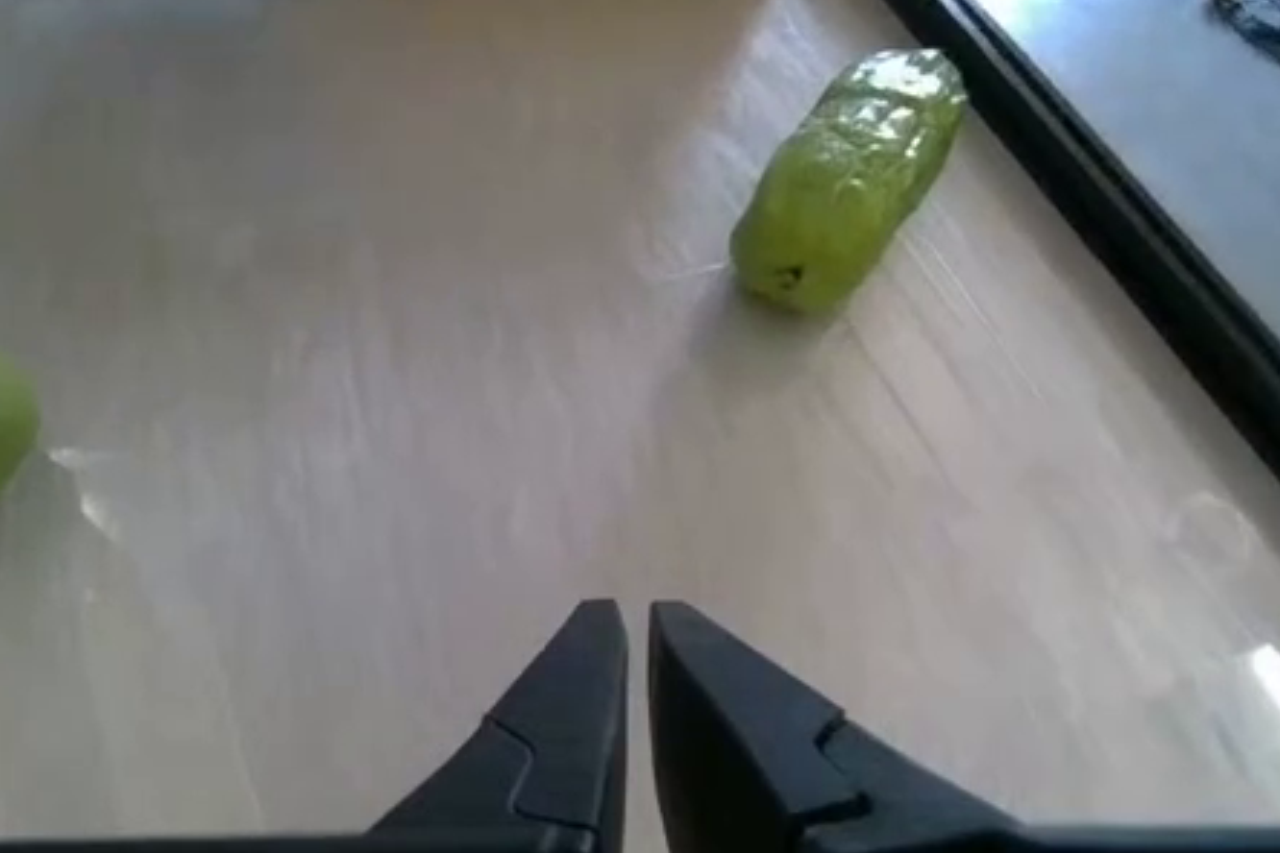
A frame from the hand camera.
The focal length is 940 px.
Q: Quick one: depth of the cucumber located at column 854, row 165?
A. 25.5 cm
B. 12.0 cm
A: A
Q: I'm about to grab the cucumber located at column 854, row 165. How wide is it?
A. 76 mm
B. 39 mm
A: B
